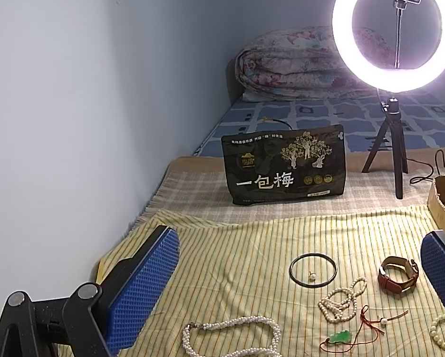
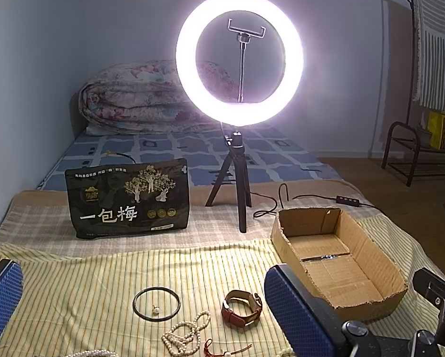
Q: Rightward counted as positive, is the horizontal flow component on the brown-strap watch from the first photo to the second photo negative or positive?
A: negative
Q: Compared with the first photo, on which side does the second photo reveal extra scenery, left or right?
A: right
